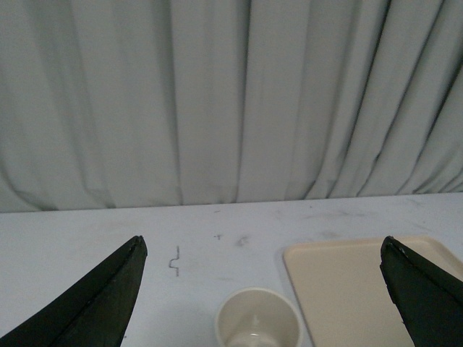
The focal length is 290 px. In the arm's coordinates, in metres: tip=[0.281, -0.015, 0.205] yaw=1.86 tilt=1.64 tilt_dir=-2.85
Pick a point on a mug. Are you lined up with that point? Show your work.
Mug: at (258, 322)
Where the gripper would land if lowered vertically: below the image
Gap right in the image ≈ 0.040 m
Gap up in the image ≈ 0.169 m
Image right, in the arm's axes = (cos(yaw), sin(yaw)) = (cos(1.86), sin(1.86)) = (-0.285, 0.958)
Image up, in the arm's axes = (-sin(yaw), cos(yaw)) = (-0.958, -0.285)
Move = gap right * image right + gap up * image up = 0.040 * (-0.285, 0.958) + 0.169 * (-0.958, -0.285) = (-0.173, -0.010) m
Goal = tip + move = (0.281, -0.015) + (-0.173, -0.010) = (0.108, -0.025) m
Length of the move = sqrt((-0.173)^2 + (-0.010)^2) = 0.173 m
Lined up (within 0.02 m)? 0.173 >= 0.02, so no
